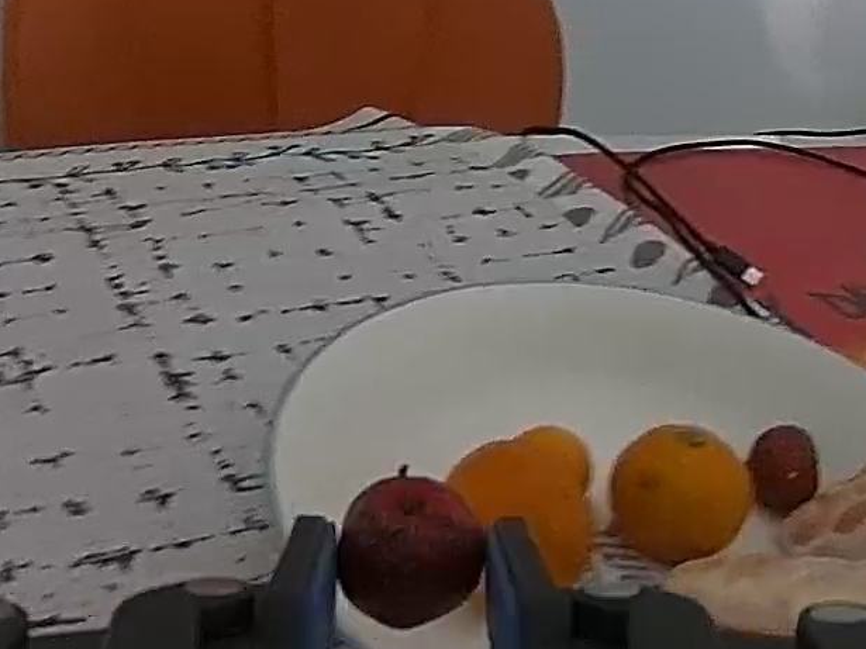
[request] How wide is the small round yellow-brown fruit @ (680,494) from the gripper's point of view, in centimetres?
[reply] 3.7 centimetres
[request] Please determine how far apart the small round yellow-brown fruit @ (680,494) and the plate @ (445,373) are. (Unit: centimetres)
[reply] 8.1 centimetres
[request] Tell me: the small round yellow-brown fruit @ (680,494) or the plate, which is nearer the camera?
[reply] the small round yellow-brown fruit
